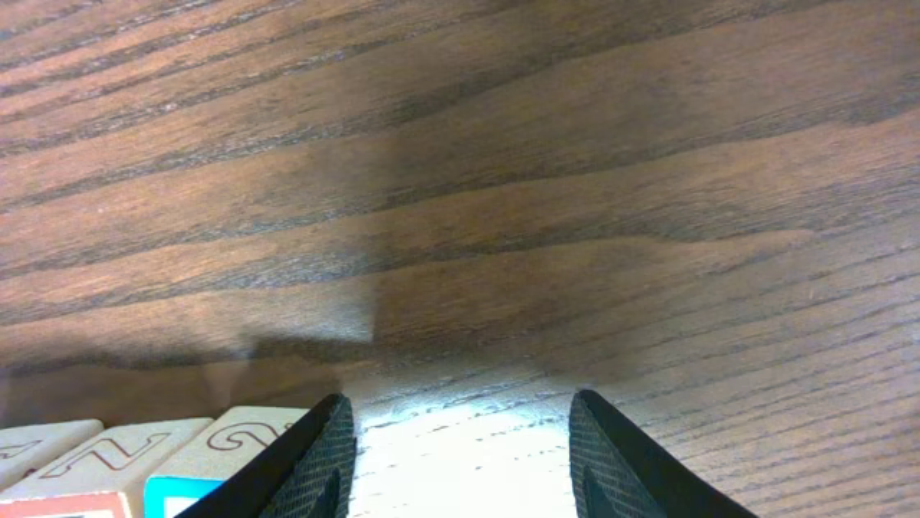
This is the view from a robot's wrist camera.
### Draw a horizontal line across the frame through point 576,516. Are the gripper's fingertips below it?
nope

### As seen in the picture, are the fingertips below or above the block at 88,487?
above

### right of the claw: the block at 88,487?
nope

